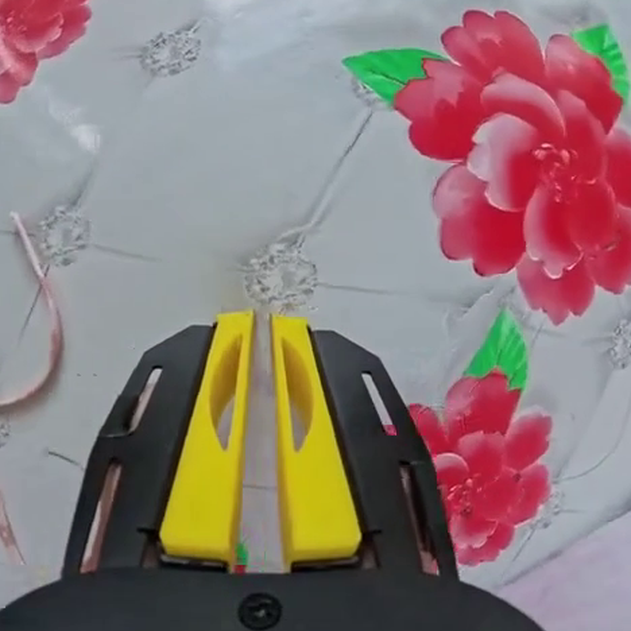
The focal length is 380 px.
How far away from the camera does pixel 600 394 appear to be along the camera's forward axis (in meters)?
0.200

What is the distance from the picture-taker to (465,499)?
19.1cm

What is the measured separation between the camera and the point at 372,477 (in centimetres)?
7.4

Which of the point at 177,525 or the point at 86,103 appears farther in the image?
the point at 86,103

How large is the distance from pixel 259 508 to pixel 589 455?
0.208 meters

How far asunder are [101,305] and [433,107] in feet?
0.643

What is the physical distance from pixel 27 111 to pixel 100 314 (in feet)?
0.416

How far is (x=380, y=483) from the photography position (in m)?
0.074

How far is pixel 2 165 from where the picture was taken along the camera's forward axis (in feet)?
0.497

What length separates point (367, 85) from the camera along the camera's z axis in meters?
0.174

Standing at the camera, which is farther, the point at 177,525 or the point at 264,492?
the point at 264,492

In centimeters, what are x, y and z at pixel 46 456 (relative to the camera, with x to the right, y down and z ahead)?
(-14.1, 7.6, 16.1)

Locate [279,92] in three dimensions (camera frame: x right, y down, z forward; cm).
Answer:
(-1.6, -11.1, 16.9)

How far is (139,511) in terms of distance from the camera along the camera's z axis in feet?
0.200

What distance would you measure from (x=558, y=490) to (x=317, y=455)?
212 millimetres

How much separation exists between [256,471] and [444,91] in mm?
218

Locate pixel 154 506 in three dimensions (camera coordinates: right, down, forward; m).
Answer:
(-0.030, 0.037, 0.062)

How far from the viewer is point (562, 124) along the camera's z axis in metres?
0.188

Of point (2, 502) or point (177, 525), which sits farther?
point (2, 502)

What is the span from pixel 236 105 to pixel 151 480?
169 mm

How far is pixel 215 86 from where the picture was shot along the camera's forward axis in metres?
0.165
